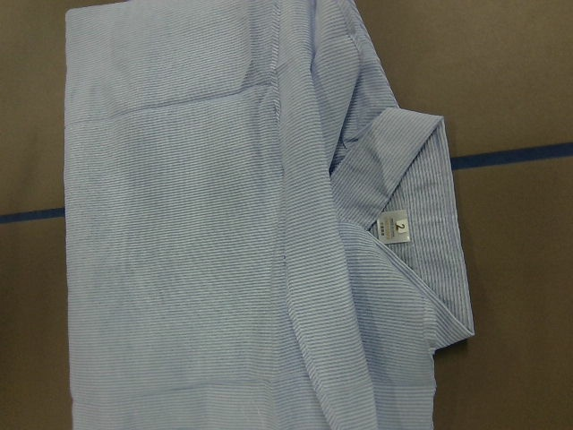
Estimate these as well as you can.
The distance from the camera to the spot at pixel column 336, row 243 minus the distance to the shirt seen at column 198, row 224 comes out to -7 cm.
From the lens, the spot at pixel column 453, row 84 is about 33 cm away.
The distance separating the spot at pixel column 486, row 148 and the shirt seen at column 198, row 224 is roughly 25 cm.
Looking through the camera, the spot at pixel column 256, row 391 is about 35 cm away.
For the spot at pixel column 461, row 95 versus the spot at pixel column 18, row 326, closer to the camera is the spot at pixel column 461, row 95.
